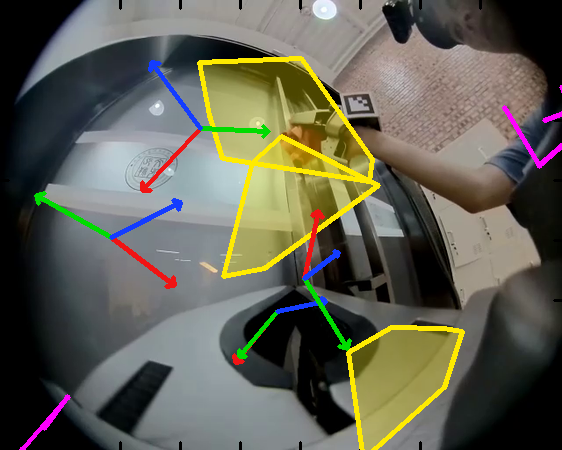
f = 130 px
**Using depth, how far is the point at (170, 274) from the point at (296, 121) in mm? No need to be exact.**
About 400 mm.

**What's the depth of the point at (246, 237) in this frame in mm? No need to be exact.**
About 262 mm.

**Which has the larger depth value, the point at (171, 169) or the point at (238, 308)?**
The point at (171, 169).

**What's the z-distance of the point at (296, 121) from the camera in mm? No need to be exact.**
About 265 mm.

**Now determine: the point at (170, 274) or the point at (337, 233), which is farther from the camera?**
The point at (337, 233).

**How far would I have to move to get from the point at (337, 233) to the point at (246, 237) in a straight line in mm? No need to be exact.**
About 261 mm.

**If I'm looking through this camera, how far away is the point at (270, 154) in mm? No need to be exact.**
About 386 mm.

